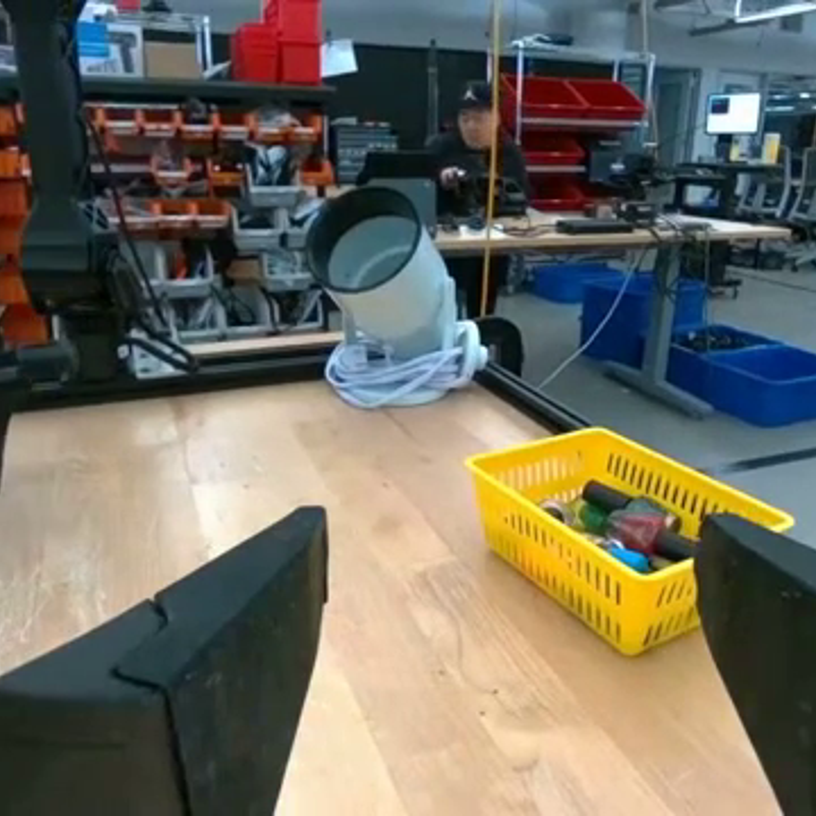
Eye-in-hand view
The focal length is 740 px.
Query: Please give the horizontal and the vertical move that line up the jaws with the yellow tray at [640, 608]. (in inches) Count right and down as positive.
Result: 3.3, 5.9
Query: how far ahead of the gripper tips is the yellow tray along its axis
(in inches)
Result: 7.6
